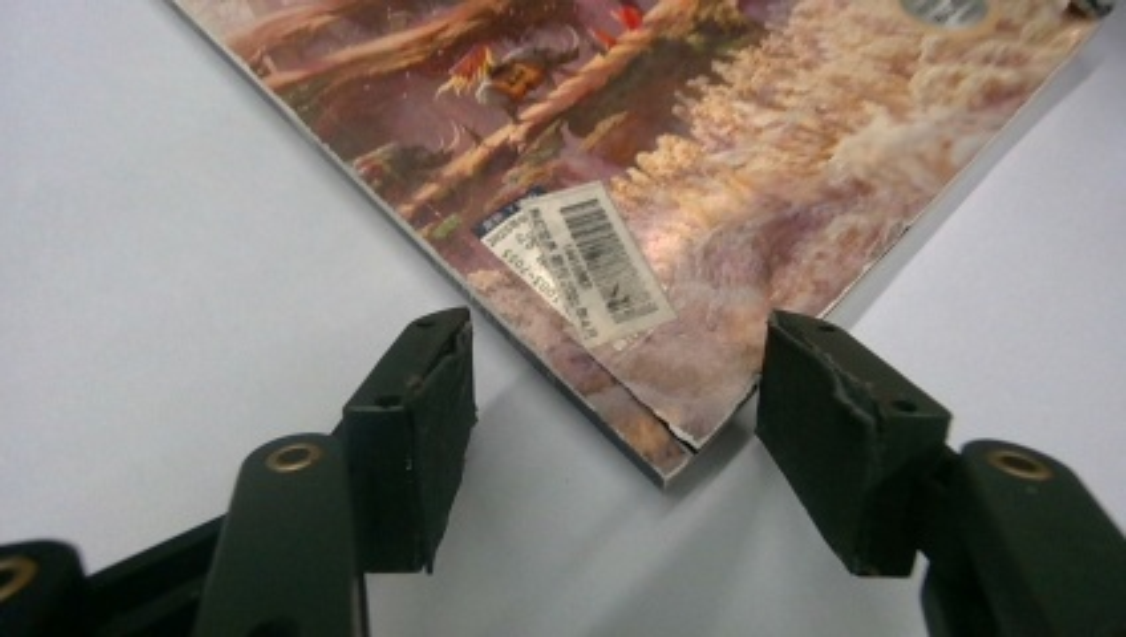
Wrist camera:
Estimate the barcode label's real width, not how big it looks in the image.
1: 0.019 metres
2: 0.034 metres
1
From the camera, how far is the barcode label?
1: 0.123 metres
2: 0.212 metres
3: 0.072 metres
1
